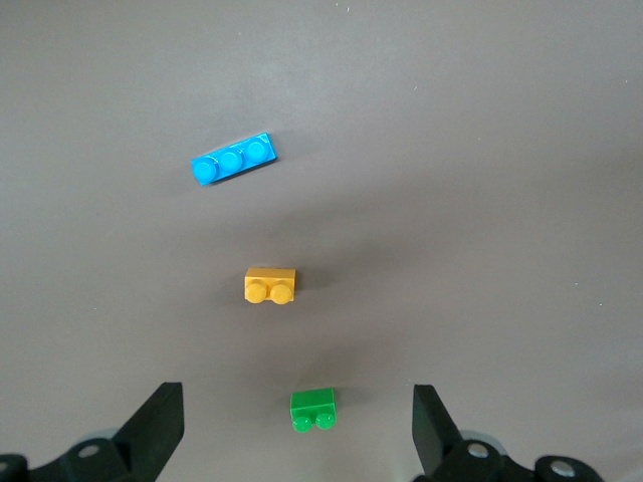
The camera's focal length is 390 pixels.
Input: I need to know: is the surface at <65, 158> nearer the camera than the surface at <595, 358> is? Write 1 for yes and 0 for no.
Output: 1
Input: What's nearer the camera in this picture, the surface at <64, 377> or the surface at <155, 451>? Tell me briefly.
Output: Going with the surface at <155, 451>.
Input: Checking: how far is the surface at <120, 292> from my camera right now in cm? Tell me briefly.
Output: 52.3 cm.
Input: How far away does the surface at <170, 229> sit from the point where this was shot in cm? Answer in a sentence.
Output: It's about 50.4 cm away.
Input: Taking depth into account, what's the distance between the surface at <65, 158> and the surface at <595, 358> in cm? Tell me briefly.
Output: Looks like 79.5 cm.
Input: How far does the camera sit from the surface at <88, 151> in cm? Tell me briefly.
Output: Roughly 47.2 cm from the viewpoint.
